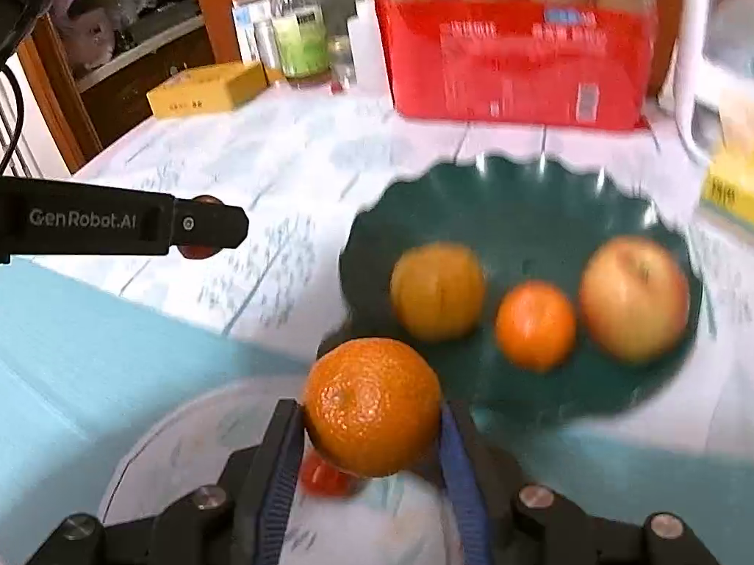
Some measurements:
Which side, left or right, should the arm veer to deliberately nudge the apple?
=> right
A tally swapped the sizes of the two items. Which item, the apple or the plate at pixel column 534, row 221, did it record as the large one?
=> the apple
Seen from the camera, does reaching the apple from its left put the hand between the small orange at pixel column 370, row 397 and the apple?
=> yes
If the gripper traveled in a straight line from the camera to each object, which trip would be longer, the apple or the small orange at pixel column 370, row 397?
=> the apple
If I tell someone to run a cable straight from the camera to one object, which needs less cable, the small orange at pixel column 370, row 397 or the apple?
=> the small orange
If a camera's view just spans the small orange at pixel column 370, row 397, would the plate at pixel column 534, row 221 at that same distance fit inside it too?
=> no
